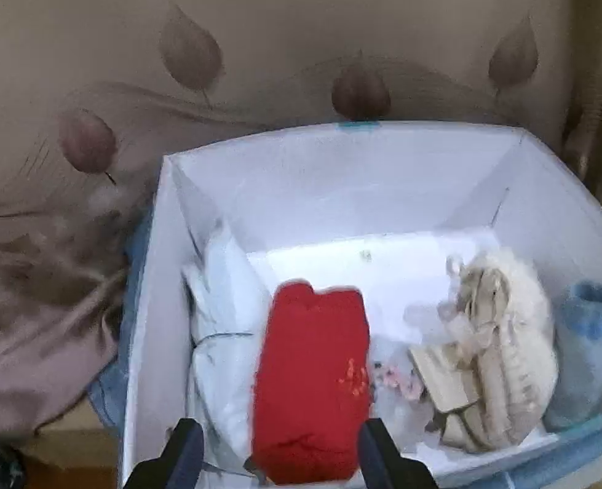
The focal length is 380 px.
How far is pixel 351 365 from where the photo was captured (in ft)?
0.619

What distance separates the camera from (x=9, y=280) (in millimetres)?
446

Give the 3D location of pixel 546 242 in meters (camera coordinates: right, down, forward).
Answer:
(0.205, -0.012, 0.270)

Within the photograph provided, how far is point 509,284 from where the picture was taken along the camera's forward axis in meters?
0.210

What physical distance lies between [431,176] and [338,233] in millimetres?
99

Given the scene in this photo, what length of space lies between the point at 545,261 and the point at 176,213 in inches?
11.60

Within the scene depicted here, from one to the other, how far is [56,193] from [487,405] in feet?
1.486

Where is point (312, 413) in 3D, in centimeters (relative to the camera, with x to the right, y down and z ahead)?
(0.6, 8.0, 16.7)

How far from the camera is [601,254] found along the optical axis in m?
0.207

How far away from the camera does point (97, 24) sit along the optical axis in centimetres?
25.4

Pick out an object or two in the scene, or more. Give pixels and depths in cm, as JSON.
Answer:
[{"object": "red folded garment", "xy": [310, 381], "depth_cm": 18.0}, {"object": "white box", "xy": [593, 245], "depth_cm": 21.5}]

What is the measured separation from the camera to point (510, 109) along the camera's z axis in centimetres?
35.4

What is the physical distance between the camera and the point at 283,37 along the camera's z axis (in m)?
0.294

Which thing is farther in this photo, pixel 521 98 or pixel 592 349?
pixel 521 98

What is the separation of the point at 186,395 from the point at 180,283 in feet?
0.235

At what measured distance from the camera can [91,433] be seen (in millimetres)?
453

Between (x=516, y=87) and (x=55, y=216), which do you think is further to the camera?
(x=55, y=216)

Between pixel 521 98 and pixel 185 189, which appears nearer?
pixel 185 189
